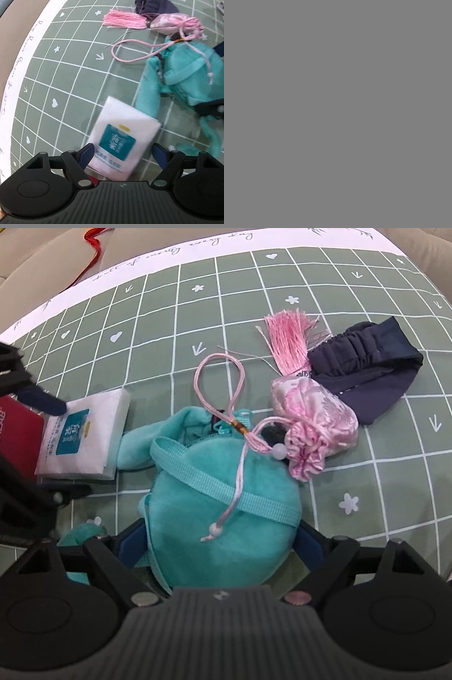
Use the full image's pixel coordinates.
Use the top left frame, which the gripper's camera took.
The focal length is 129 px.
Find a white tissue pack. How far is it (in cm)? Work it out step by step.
Position in the image: (122, 137)
Endpoints: (93, 128), (143, 154)
Span in the image = √((143 - 93)² + (154 - 128)²) = 56 px
Physical span ≈ 6.3 cm
Distance = focal length · physical span / span in the image = 129 · 6.3 / 56 = 14.5 cm
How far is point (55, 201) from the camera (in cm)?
4.1
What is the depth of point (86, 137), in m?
0.172
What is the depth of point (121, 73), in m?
0.166
